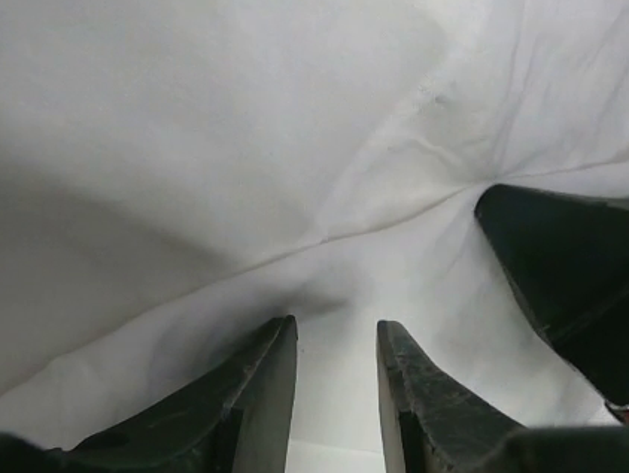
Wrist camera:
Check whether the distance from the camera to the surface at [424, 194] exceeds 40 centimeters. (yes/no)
no
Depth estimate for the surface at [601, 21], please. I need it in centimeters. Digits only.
18.6
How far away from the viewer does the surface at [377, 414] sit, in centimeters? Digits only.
18.5
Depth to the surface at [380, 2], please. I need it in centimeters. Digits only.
12.7
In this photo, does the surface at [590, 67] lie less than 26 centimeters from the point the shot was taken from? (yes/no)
yes
